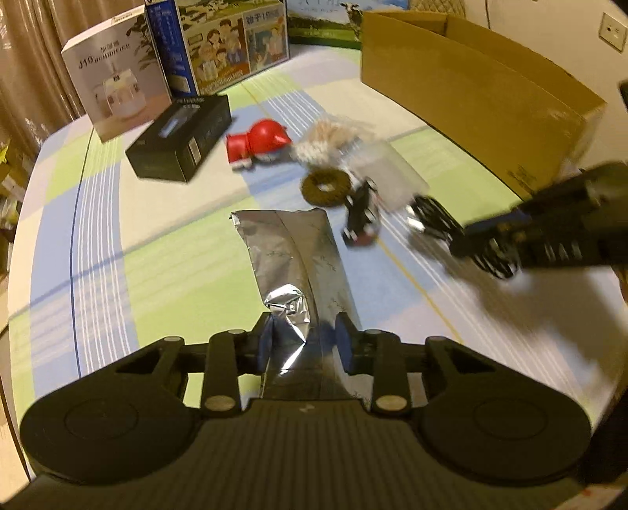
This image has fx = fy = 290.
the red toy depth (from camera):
28.4 cm
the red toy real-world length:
6.6 cm
